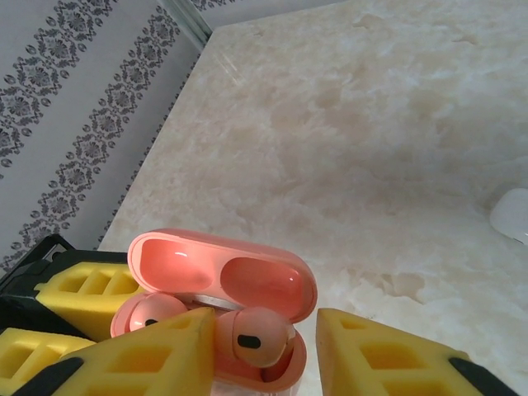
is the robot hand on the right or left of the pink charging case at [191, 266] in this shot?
right
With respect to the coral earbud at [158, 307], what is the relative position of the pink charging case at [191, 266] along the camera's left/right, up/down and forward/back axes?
right by 0.8cm, then up by 1.1cm, then forward by 0.7cm
